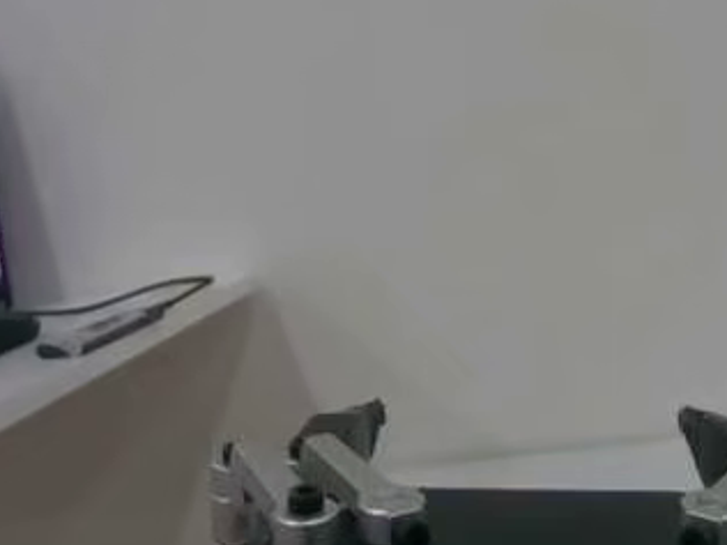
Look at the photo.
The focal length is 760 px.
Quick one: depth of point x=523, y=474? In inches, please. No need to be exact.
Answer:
26
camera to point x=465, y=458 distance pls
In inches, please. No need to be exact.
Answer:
28
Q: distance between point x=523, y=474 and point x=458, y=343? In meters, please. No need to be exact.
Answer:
0.13
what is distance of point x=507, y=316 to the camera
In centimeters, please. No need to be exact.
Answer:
68
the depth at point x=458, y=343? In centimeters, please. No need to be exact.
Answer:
70
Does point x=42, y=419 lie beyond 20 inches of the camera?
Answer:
yes
